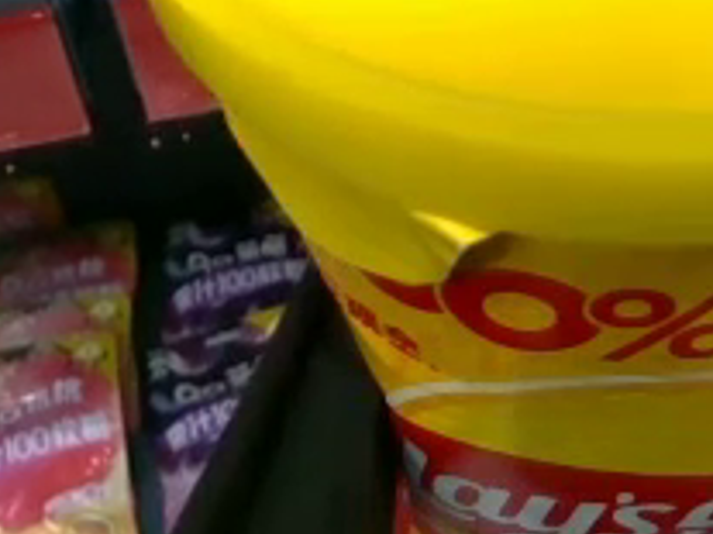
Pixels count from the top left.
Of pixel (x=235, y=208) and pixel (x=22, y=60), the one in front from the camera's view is pixel (x=22, y=60).
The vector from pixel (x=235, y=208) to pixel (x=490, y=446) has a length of 0.74 m.
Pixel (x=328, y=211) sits 0.06 m from the camera.
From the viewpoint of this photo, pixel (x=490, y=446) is 0.08 m away.
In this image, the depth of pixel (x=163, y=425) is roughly 0.72 m.
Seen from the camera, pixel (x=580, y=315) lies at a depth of 0.06 m.
